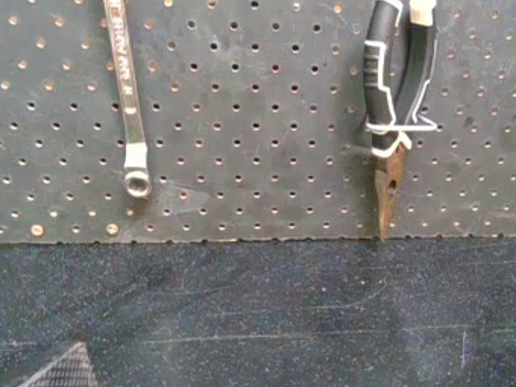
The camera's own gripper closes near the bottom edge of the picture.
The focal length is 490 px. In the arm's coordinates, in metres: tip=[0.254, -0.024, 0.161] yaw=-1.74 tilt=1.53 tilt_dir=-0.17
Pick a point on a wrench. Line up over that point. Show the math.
Wrench: at (117, 50)
Going straight down, the gripper lands: below the image
Offset right in the image ≈ -0.137 m
Offset up in the image ≈ 0.224 m
Image right, in the arm's axes = (cos(yaw), sin(yaw)) = (cos(-1.74), sin(-1.74)) = (-0.168, -0.986)
Image up, in the arm's axes = (-sin(yaw), cos(yaw)) = (0.986, -0.168)
Move = offset right · image right + offset up · image up = -0.137 · (-0.168, -0.986) + 0.224 · (0.986, -0.168) = (0.244, 0.097) m
Target = tip + move = (0.254, -0.024) + (0.244, 0.097) = (0.498, 0.073) m
Distance to move = √(0.244² + 0.097²) = 0.263 m
Lined up before moving (within 0.02 m)? 0.263 ≥ 0.02, so no
